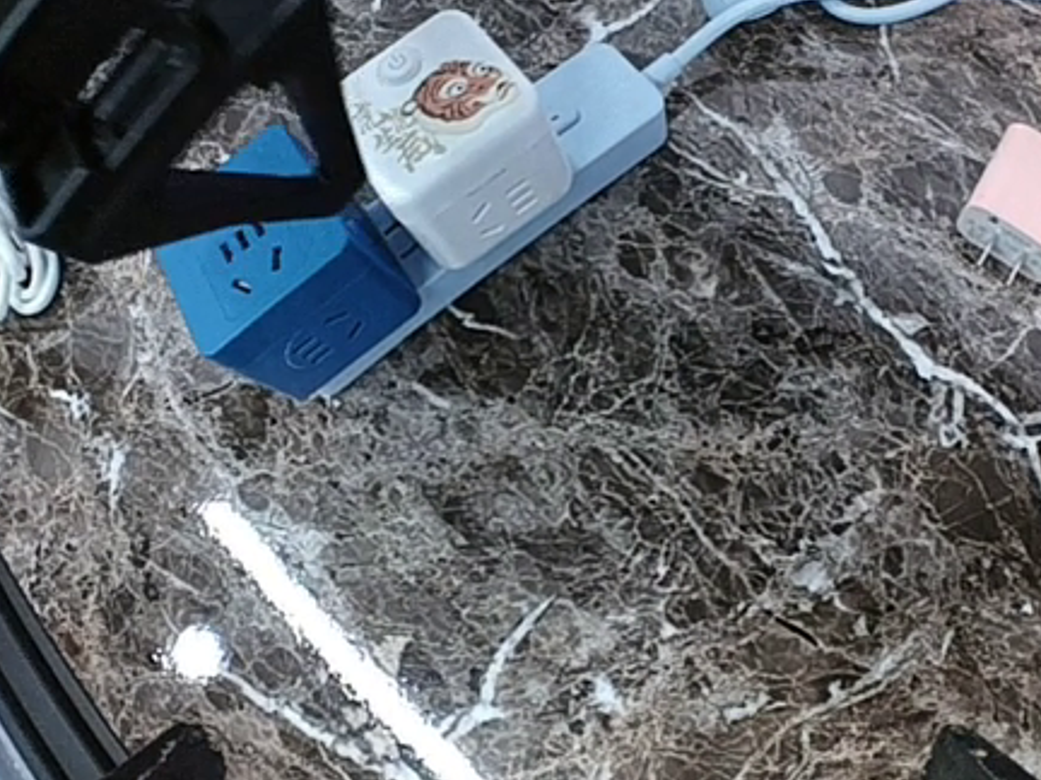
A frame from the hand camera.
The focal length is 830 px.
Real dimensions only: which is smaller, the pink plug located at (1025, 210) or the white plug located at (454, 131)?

the pink plug

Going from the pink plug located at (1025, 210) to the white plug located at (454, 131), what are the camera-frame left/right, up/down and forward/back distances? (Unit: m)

left by 0.193m; up by 0.014m; back by 0.022m

